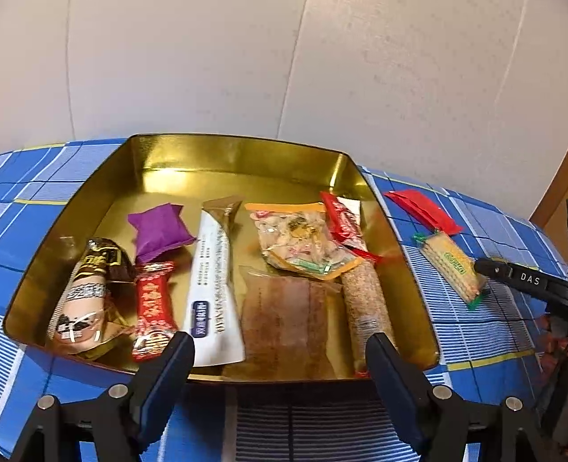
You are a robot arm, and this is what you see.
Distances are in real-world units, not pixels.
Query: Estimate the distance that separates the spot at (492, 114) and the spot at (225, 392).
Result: It comes to 62.5 cm.
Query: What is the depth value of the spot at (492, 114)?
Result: I'd say 39.8 cm.
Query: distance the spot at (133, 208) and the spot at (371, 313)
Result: It comes to 25.5 cm.
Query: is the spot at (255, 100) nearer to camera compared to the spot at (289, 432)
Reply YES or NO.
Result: NO
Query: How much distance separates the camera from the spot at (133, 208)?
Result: 26.5 cm, roughly.
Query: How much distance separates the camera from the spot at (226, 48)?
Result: Around 34.3 cm.
